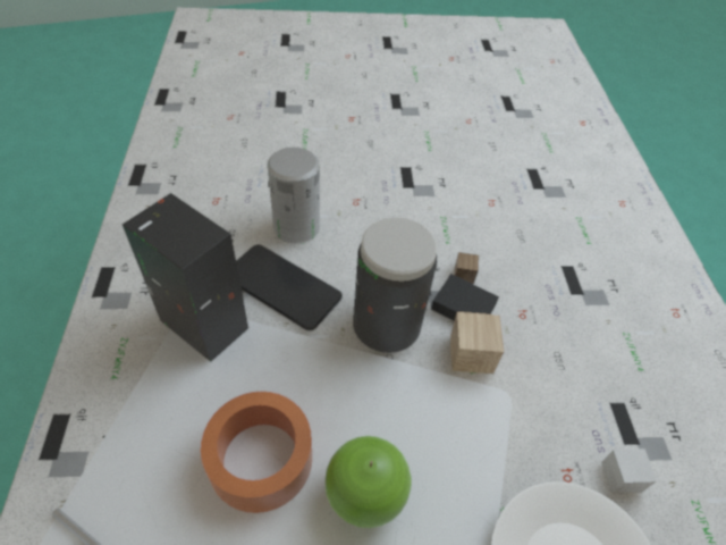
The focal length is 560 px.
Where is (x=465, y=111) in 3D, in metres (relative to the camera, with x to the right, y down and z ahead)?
(0.185, -0.289, 1.000)

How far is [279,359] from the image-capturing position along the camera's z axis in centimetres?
65.8

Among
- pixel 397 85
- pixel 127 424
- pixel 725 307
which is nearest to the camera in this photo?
pixel 127 424

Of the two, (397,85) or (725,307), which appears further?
(397,85)

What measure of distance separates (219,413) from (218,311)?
11.0cm

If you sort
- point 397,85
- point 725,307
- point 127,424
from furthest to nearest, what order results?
point 397,85 > point 725,307 > point 127,424

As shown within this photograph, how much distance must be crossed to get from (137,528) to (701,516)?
1.849ft

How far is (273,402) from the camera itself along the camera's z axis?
1.873 ft

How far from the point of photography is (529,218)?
83.3 centimetres

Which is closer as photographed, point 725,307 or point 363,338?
point 363,338

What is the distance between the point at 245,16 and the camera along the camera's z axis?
1177 mm

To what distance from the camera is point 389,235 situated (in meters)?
0.585

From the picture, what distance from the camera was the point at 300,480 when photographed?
542mm

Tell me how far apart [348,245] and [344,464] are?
0.343 meters

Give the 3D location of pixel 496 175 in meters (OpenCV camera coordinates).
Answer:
(0.214, -0.156, 0.892)

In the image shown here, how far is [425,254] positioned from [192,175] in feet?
1.483

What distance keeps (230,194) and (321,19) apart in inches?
22.12

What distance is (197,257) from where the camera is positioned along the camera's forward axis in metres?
0.529

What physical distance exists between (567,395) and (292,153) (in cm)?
44.6

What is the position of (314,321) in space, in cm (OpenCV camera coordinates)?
(-5.9, 6.1, 68.5)

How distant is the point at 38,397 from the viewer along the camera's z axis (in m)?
1.566

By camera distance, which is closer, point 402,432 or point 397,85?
point 402,432

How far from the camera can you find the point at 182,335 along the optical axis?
2.159ft
